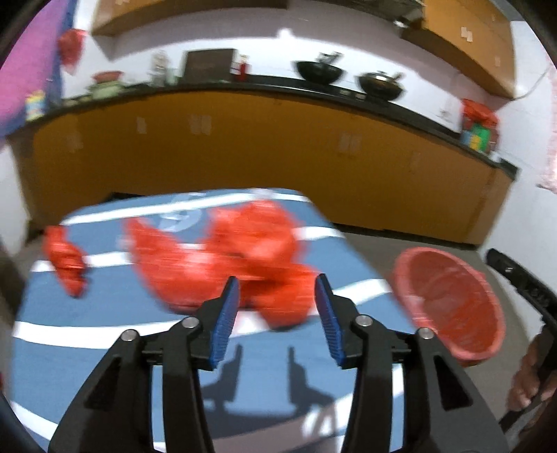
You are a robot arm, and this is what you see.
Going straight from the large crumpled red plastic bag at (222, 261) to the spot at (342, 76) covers 126 cm.
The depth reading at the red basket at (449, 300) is 37 cm.
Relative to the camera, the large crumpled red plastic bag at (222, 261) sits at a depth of 20 cm.
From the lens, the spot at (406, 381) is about 5 cm away.
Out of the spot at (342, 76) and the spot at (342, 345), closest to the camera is the spot at (342, 345).
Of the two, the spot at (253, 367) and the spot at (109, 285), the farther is the spot at (109, 285).
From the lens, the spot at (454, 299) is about 36 cm away.
